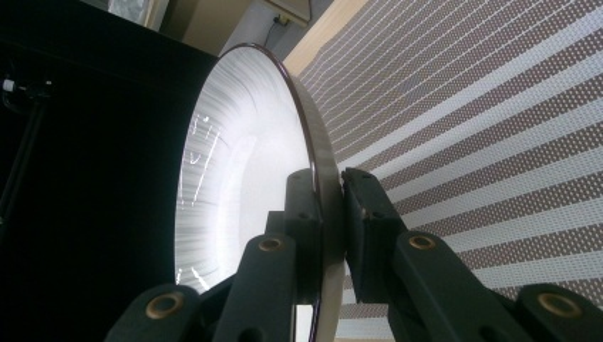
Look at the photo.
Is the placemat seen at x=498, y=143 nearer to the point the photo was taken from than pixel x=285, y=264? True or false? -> False.
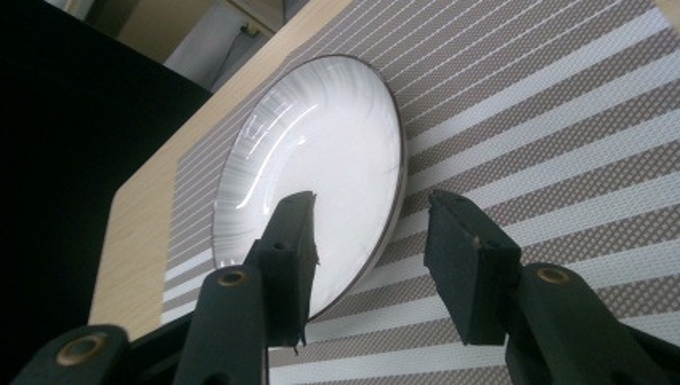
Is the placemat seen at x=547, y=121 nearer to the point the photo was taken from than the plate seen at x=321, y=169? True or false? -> True.
